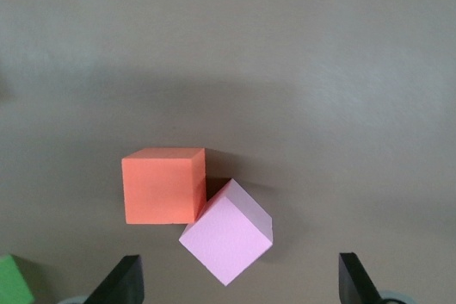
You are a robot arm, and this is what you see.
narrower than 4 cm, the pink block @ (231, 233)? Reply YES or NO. NO
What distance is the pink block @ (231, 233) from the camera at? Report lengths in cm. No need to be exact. 29 cm
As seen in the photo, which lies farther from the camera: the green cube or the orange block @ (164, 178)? the green cube
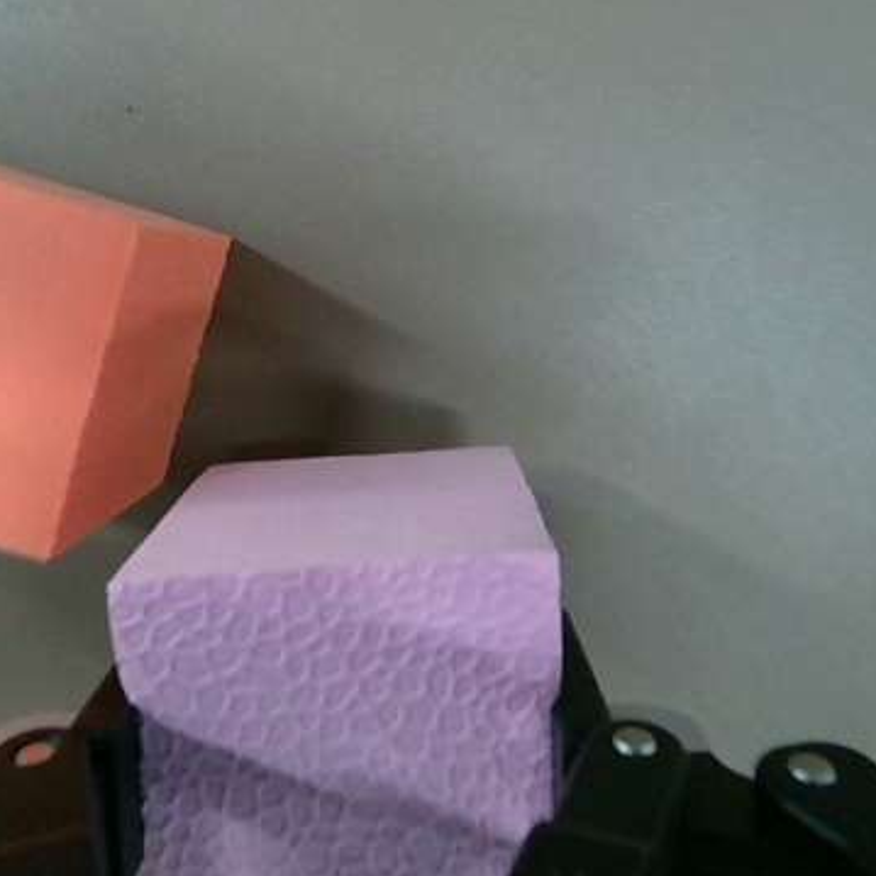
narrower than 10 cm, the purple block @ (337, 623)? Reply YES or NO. YES
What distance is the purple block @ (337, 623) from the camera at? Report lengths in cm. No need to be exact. 13 cm
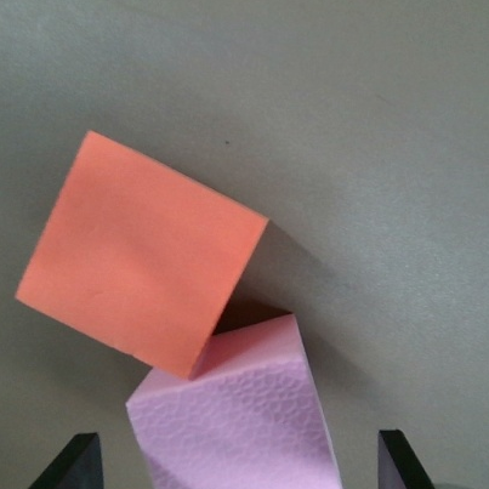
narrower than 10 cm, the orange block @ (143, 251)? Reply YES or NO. YES
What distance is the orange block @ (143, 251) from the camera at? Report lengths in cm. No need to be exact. 15 cm
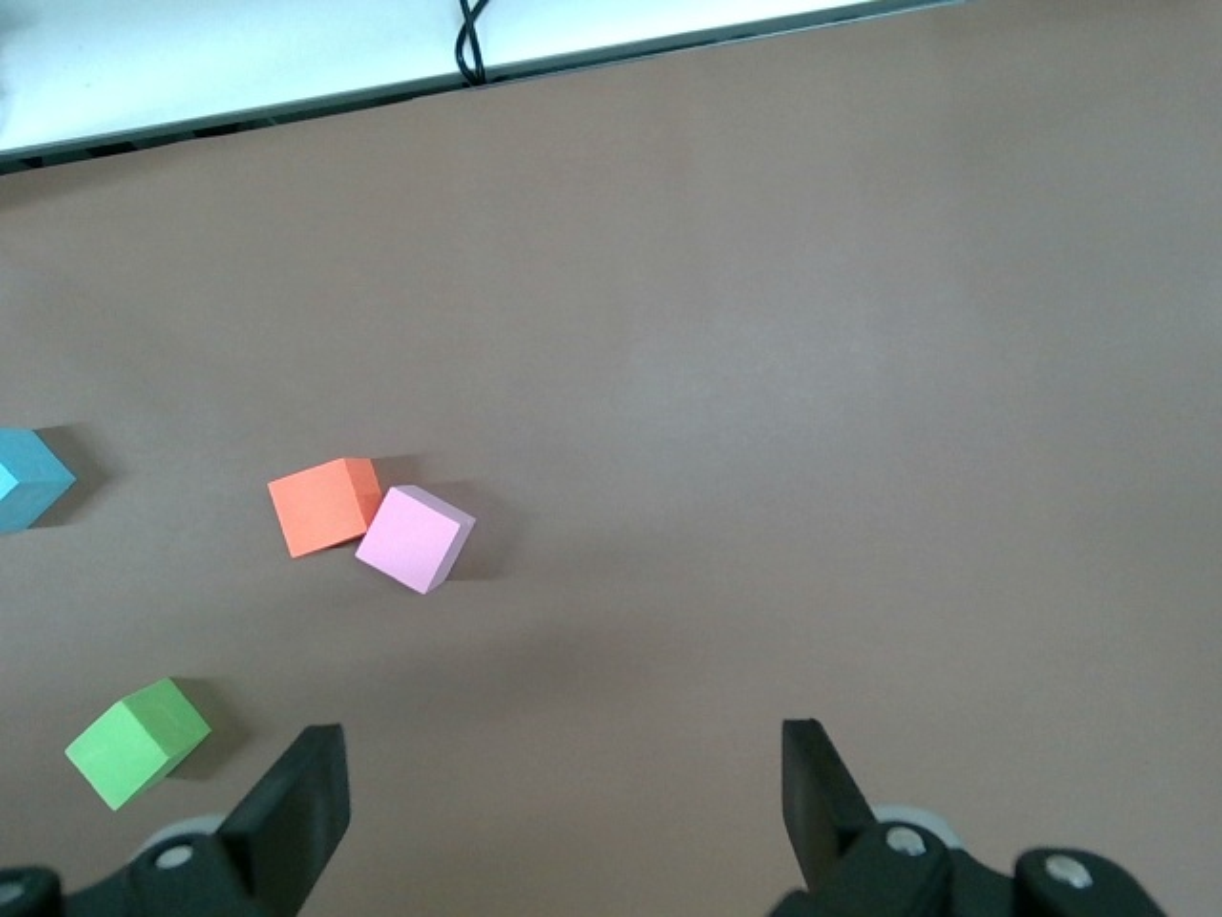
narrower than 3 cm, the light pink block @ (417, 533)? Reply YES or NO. NO
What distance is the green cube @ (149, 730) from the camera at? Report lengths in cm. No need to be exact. 56 cm
